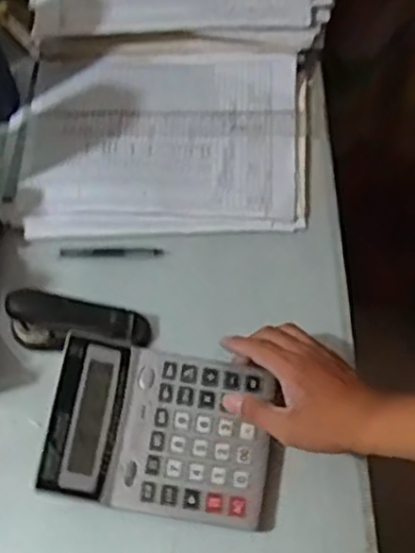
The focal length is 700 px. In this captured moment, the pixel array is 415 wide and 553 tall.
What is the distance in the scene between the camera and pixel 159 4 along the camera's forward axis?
2.572 feet

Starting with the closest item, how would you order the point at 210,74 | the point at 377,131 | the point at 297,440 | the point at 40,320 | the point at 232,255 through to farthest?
the point at 297,440 < the point at 40,320 < the point at 232,255 < the point at 210,74 < the point at 377,131

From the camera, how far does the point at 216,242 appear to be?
729 mm

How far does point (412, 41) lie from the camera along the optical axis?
1.133 m

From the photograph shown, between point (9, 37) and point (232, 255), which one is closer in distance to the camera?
point (232, 255)

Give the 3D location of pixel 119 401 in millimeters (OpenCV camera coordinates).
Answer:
(-80, 113, 623)

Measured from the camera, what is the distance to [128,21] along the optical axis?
782mm

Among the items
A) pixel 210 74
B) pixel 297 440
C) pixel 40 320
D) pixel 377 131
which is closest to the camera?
pixel 297 440

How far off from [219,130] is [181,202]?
0.096 metres

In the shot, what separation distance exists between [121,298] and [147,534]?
0.231 metres

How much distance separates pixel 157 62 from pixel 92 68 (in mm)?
74

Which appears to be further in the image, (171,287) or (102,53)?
(102,53)

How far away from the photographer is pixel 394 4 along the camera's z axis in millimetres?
1073

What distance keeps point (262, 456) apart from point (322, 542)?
91mm

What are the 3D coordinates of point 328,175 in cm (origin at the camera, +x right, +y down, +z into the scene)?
(13.1, -10.8, 77.6)

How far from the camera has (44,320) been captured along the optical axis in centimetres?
65.7

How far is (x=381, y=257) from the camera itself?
138.7cm

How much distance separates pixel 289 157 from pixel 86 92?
0.238 meters

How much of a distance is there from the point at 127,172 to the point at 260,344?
0.256 meters

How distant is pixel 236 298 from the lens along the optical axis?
709 mm

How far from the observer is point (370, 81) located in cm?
116.7

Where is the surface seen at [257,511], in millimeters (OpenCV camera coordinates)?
(43, 203, 589)

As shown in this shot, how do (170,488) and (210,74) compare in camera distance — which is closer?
(170,488)
